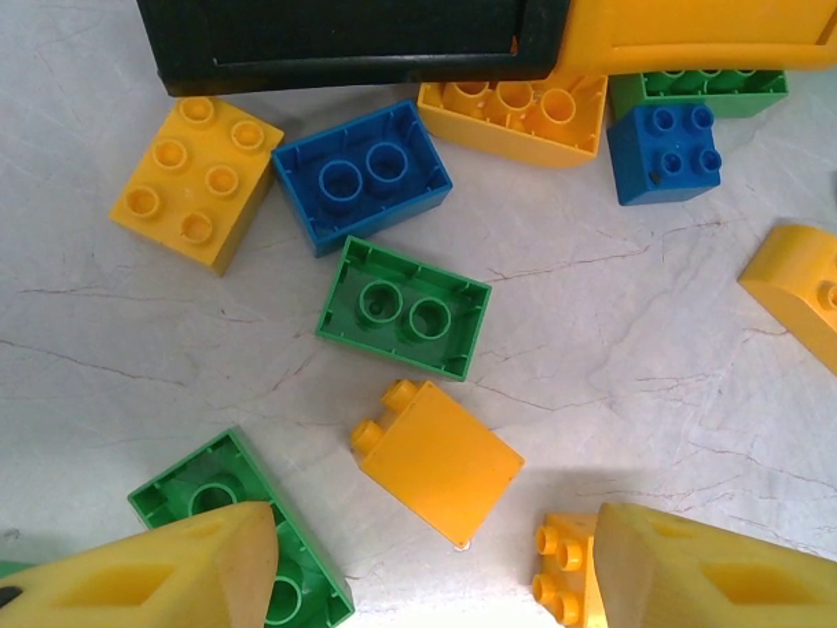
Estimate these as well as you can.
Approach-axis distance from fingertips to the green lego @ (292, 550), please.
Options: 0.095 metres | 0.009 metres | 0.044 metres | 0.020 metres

0.044 metres

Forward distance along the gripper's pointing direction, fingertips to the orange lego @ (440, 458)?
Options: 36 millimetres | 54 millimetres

54 millimetres

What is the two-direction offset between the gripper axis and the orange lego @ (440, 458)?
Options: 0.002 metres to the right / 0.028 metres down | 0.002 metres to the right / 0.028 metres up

0.002 metres to the right / 0.028 metres down

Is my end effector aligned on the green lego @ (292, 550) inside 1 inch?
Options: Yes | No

No

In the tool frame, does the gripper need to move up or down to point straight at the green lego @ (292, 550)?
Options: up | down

down

